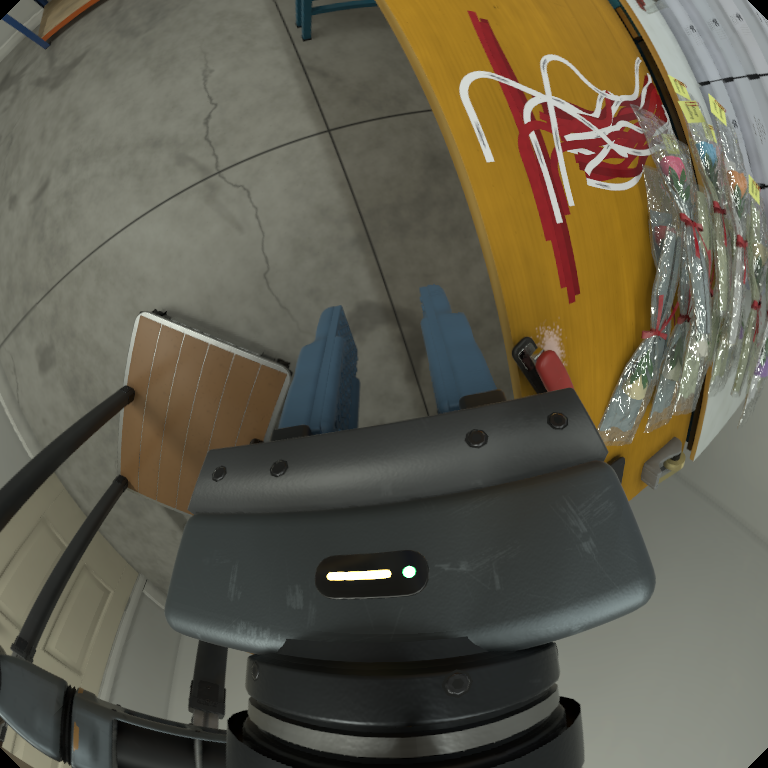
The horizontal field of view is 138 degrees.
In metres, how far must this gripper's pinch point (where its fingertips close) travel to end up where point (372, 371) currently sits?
1.011

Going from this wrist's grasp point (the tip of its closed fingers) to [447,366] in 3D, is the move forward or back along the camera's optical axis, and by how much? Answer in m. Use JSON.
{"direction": "back", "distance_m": 0.056}

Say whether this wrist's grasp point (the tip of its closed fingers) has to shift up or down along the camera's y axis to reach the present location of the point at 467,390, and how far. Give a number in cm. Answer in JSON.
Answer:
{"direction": "down", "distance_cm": 3.2}

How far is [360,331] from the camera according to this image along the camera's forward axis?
110.3cm

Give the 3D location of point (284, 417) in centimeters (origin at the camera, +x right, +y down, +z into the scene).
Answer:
(-3.1, 1.0, 9.4)

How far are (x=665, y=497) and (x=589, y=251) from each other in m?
1.656

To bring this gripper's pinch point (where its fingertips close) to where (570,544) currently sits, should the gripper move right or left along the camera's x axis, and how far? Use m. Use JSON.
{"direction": "right", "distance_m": 0.028}

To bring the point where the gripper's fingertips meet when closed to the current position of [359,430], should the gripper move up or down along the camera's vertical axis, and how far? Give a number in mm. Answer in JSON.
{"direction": "down", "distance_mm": 41}

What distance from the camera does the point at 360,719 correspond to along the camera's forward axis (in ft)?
0.077

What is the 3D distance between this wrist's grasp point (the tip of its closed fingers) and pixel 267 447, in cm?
9.5

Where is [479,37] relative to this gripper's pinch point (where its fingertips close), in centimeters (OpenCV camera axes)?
(12.9, -44.3, 8.2)

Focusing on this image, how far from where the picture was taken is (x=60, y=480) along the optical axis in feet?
3.287

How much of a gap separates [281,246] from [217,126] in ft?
1.781

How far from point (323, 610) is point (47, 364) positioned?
168.0 centimetres

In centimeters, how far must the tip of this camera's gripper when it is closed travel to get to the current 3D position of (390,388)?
104.8

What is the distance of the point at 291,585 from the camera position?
0.046m

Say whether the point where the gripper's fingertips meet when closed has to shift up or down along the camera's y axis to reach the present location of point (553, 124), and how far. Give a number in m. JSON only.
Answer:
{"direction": "up", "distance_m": 0.330}

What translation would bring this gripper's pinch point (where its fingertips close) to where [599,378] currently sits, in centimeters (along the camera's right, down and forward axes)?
(35.7, 2.1, 29.6)

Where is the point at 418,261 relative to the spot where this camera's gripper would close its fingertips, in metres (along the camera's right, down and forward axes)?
(0.120, -0.399, 0.908)

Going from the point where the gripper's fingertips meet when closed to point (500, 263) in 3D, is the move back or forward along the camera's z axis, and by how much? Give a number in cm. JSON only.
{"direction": "forward", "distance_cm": 20.1}
